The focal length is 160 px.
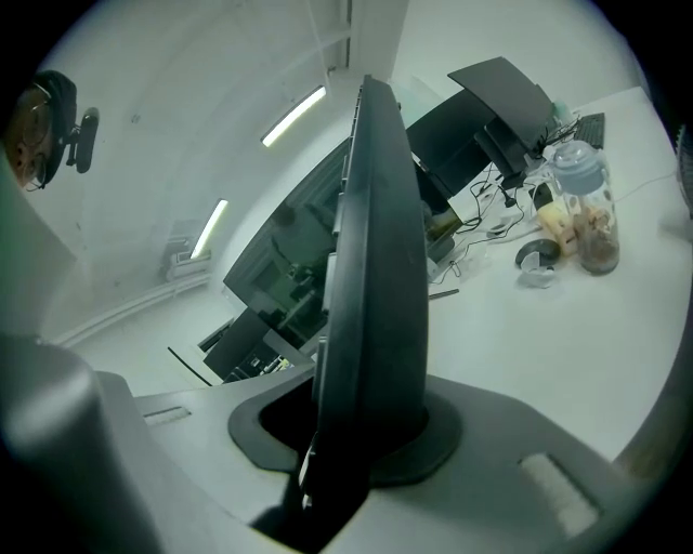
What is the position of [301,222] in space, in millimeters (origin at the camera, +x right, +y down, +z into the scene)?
(-115, -144, 395)

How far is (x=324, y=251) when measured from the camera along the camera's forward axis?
0.412m

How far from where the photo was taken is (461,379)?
204mm

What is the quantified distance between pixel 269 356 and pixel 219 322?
2884mm

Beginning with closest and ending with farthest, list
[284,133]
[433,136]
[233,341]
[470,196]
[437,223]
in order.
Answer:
1. [437,223]
2. [433,136]
3. [470,196]
4. [233,341]
5. [284,133]

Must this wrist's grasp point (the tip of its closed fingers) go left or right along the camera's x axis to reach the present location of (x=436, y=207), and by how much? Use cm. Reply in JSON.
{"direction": "right", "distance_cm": 24.5}

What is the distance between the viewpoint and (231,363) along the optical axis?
3.053 ft

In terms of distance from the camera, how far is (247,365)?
94.4cm

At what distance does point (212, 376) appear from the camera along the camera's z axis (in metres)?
2.080

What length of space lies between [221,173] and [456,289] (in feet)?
12.427

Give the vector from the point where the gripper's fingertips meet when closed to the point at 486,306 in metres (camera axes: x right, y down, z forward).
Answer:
(0.281, 0.002, 0.155)

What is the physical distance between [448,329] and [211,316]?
4028 mm

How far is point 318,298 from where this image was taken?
44.3cm

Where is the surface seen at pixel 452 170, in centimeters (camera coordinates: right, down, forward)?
(49.3, -50.9, 60.5)

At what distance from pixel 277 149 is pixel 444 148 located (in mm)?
3283

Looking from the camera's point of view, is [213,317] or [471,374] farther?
[213,317]

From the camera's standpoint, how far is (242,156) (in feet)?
7.706

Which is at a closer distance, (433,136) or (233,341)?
(433,136)

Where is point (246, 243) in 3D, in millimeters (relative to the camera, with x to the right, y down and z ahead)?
(-2088, -726, 3047)

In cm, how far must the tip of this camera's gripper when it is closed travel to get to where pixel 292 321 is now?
39.5

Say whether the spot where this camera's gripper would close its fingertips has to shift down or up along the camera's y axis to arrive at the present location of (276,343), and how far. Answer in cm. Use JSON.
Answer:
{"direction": "down", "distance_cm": 22.0}

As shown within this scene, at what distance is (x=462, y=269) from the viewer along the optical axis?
40.1 centimetres

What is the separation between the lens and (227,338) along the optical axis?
94.3 centimetres

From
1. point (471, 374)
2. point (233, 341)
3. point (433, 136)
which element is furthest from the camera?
point (233, 341)

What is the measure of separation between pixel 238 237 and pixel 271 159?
171.2 centimetres

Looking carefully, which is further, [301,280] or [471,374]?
[301,280]

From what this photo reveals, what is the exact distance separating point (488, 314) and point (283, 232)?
0.496 meters
